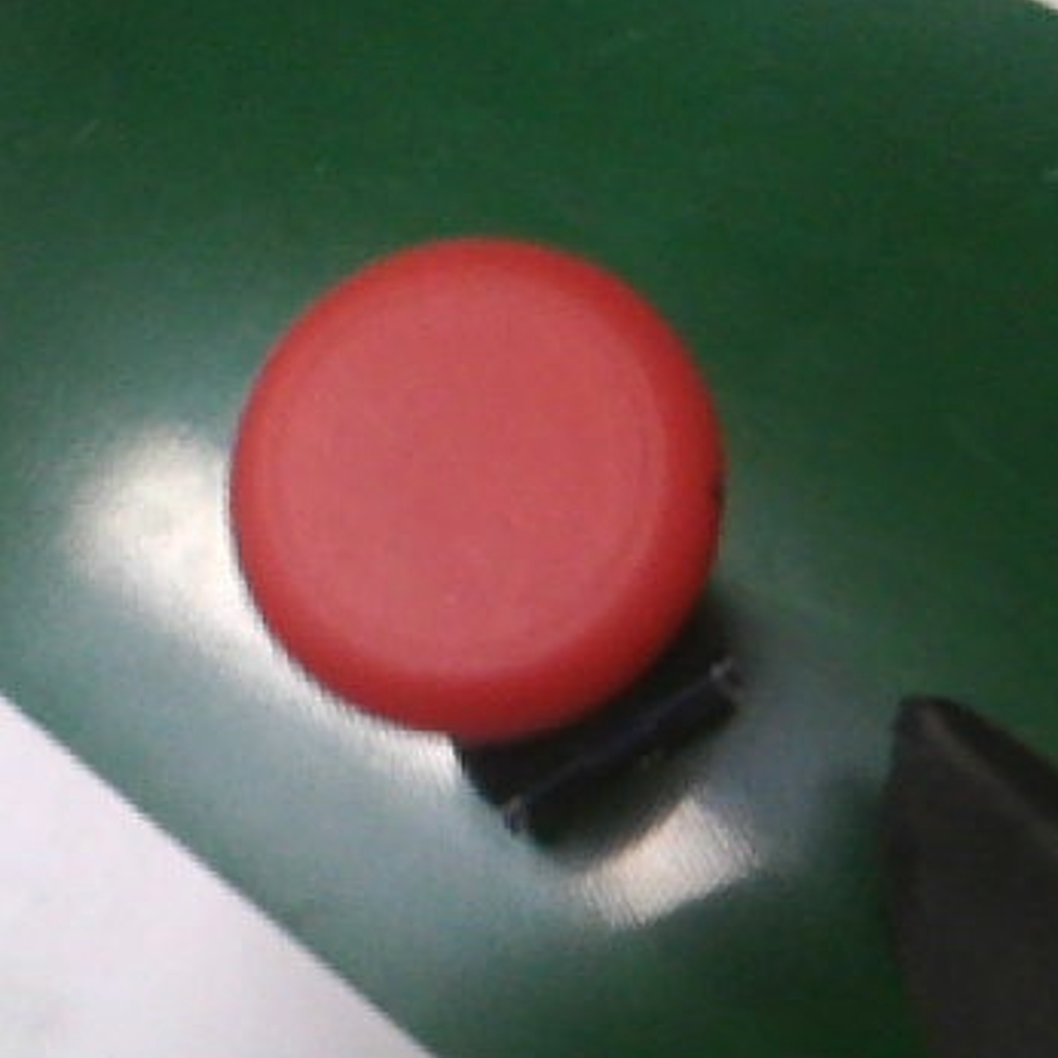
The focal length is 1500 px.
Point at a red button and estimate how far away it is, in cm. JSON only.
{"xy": [478, 484], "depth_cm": 11.1}
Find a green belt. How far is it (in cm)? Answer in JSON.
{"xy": [25, 129], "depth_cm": 21.7}
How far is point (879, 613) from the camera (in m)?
0.174
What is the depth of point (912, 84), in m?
0.193
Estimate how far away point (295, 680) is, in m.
0.184
